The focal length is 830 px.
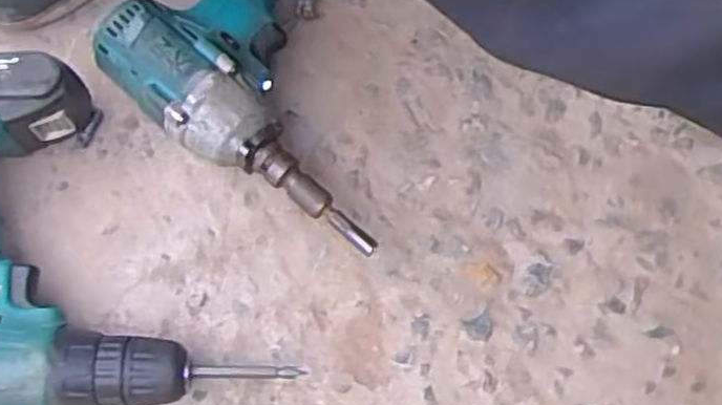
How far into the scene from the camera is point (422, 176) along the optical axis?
0.53 meters

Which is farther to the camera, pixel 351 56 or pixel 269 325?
pixel 351 56

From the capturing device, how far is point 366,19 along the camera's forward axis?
0.57 m

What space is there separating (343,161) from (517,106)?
0.12 metres

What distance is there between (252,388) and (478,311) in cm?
14.4

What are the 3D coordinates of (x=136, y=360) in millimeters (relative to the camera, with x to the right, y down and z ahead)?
(-124, 87, 453)

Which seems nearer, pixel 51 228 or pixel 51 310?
pixel 51 310

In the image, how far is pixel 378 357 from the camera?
508 mm

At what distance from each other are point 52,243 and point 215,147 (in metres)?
0.12

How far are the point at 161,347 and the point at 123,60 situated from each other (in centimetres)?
17.2

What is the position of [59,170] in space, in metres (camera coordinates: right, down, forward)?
(-0.195, -0.021, 0.527)

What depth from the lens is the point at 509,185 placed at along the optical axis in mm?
536

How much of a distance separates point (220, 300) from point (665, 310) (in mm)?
271

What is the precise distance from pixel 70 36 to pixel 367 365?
0.30 meters

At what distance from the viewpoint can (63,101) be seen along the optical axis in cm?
47.7

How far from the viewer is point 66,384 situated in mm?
449

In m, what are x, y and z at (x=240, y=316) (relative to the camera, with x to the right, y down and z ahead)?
(-0.073, 0.069, 0.505)

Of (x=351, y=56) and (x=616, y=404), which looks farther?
(x=351, y=56)

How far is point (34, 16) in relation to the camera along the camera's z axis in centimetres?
54.3

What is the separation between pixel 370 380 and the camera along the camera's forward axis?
50.3 cm

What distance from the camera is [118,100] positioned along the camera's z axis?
0.55 metres
